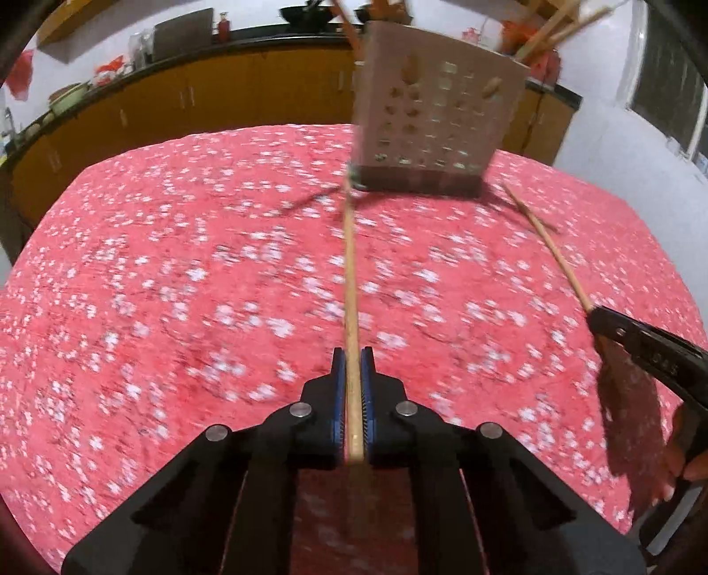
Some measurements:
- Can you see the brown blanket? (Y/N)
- N
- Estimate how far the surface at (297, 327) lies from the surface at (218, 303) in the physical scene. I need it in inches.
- Around 1.9 in
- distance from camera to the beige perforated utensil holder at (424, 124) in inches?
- Around 7.1 in
